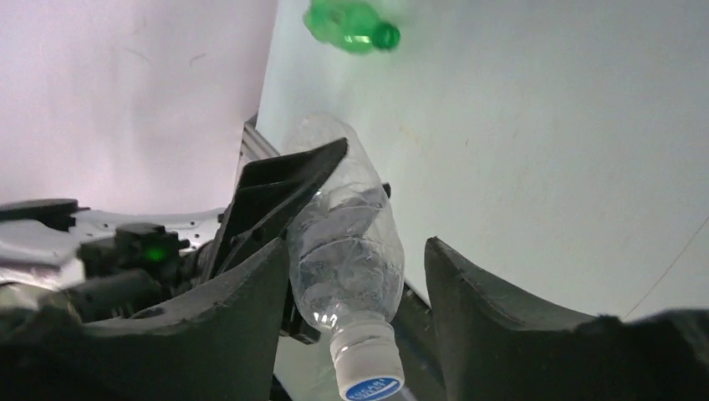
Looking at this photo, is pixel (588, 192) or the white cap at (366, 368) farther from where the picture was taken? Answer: pixel (588, 192)
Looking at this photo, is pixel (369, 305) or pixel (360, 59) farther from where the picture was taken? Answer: pixel (360, 59)
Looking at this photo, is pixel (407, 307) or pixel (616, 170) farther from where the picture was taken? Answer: pixel (407, 307)
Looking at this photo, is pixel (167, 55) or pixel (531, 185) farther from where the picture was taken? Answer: pixel (167, 55)
